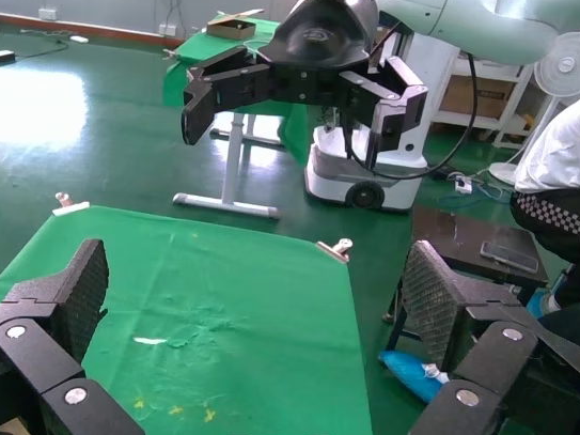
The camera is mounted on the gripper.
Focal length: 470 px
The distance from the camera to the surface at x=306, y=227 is 237.7 cm.
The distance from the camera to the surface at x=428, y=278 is 14.6 cm.
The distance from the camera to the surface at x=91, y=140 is 270.3 cm.
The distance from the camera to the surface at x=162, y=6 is 441.9 cm.
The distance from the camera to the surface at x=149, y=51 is 460.8 cm.
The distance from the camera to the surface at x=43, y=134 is 268.2 cm.
